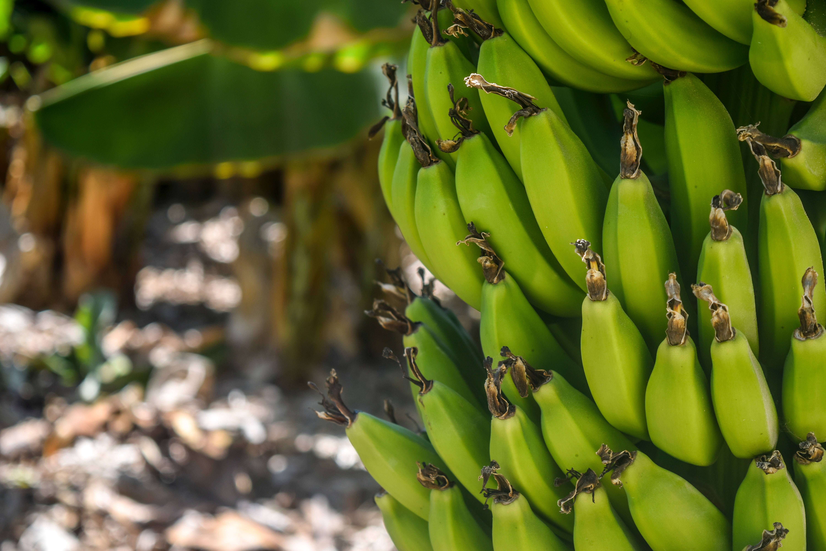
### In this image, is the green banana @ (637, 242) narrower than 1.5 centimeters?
no

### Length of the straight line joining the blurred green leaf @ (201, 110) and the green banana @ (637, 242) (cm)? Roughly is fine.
148 centimeters

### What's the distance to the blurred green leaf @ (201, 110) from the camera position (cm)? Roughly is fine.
180 centimeters

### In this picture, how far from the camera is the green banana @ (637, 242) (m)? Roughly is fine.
0.47 meters

